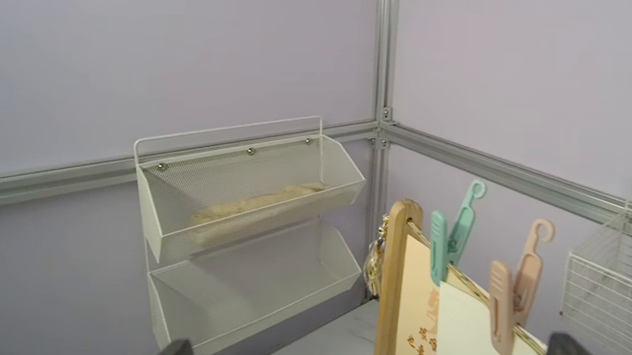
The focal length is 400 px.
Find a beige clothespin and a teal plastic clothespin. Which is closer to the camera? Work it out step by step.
Beige clothespin: at (510, 294), depth: about 22.7 cm
Teal plastic clothespin: at (448, 247), depth: about 29.0 cm
Compare the depths: 22.7 < 29.0
Closer: beige clothespin
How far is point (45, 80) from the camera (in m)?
0.508
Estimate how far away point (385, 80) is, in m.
0.852
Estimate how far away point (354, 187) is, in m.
0.677
